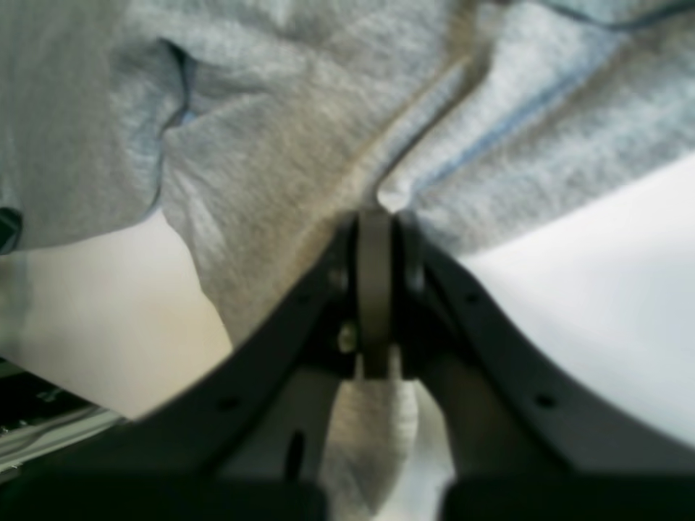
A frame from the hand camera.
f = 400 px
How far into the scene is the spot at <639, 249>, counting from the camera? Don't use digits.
Three inches
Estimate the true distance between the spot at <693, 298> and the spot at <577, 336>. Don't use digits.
One inch
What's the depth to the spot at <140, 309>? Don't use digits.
Ten inches
